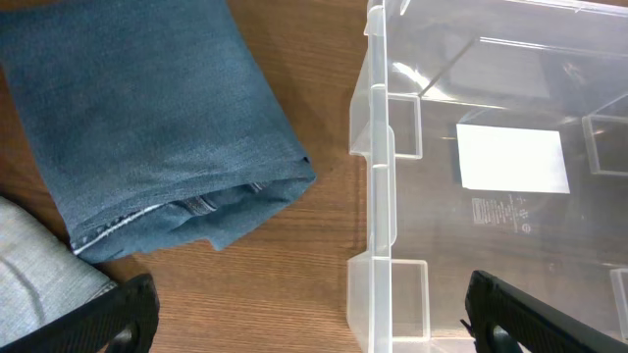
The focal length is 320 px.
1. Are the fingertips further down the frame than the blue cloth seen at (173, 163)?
yes
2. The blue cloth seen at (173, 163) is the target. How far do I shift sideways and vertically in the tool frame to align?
left: 0.106 meters, down: 0.023 meters
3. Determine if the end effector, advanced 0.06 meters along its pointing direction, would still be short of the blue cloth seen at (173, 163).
yes
